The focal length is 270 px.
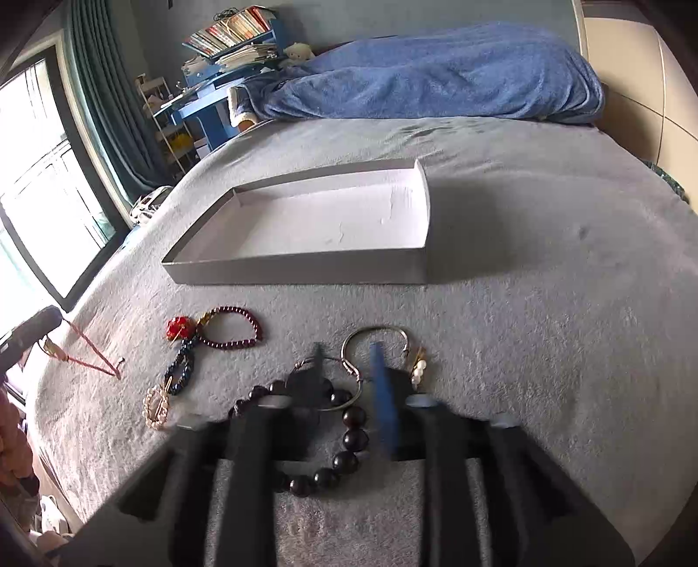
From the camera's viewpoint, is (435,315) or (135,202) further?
(135,202)

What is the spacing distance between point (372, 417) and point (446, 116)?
858 millimetres

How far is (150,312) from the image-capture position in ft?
0.886

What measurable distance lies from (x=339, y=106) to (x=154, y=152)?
1639 mm

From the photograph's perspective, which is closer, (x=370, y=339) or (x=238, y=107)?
(x=370, y=339)

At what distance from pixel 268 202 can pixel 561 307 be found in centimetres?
39.7

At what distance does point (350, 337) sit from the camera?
0.193m

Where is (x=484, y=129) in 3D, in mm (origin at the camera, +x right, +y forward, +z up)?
(329, 497, 373)

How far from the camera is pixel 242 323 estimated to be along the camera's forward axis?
8.87 inches

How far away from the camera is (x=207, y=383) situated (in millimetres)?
187

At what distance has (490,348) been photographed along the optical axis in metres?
0.159

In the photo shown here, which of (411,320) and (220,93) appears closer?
(411,320)

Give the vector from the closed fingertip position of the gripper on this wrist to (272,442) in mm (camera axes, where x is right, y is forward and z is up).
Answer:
(-21, -67, -6)

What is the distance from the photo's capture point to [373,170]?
1.089ft

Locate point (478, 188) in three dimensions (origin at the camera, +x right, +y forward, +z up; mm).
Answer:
(175, 306, 129)

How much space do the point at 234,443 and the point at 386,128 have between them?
2.280 ft

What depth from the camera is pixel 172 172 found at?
1670 mm

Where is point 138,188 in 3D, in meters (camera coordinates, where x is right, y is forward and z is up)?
(-1.476, 1.400, 0.699)

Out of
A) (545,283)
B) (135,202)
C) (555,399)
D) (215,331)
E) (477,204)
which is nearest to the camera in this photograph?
(555,399)

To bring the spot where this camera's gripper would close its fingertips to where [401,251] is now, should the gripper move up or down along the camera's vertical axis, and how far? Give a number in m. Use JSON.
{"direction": "up", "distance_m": 0.062}

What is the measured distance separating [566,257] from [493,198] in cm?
12.6

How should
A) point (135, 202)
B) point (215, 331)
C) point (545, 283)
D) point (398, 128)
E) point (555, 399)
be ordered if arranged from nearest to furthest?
point (555, 399) < point (545, 283) < point (215, 331) < point (398, 128) < point (135, 202)

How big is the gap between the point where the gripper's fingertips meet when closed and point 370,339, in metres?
0.062

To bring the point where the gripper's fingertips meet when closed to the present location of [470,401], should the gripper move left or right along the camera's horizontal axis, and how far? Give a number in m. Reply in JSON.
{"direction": "right", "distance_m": 0.074}

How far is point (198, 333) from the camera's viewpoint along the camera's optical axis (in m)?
0.220

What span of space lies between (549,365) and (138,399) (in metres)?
0.342

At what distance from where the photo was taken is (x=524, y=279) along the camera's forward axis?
0.190 meters
